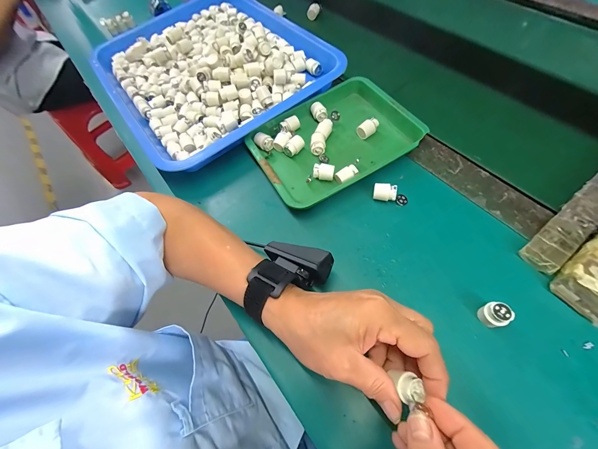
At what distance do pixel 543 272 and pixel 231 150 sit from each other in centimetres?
41.5

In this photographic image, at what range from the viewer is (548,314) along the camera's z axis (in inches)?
10.30

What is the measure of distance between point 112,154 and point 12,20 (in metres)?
0.603

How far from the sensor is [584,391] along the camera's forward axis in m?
0.230

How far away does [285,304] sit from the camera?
0.705 feet

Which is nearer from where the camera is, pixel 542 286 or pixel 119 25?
pixel 542 286

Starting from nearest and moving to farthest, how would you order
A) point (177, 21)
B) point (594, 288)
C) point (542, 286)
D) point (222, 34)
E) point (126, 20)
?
point (594, 288) < point (542, 286) < point (222, 34) < point (177, 21) < point (126, 20)

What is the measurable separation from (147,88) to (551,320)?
66.0 centimetres

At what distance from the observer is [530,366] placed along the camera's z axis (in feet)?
0.792

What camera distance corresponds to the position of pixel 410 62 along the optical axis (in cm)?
45.0

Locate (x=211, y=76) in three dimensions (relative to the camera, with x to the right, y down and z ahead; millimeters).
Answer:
(-142, -241, 436)

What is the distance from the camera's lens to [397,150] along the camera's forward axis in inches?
13.89

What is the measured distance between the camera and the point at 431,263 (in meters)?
0.301

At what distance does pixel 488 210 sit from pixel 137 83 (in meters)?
0.607

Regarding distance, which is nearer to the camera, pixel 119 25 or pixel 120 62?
pixel 120 62

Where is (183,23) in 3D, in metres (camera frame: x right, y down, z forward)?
(-0.248, -0.432, 0.578)

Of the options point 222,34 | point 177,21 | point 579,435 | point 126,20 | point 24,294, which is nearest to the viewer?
point 24,294

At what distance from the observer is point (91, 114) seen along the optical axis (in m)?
1.159

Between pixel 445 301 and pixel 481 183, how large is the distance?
16.3 cm

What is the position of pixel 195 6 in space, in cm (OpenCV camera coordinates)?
(-22.5, -47.4, 58.4)

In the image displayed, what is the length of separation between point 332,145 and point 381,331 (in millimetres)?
286

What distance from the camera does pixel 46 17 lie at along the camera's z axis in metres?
0.920

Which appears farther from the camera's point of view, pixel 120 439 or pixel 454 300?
pixel 454 300
